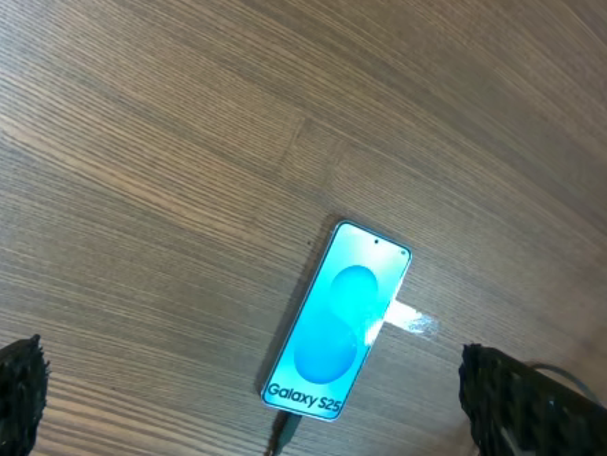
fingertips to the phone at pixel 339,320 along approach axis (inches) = 7.5
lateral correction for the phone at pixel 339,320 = right
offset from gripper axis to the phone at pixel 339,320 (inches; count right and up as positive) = 2.3, -5.8
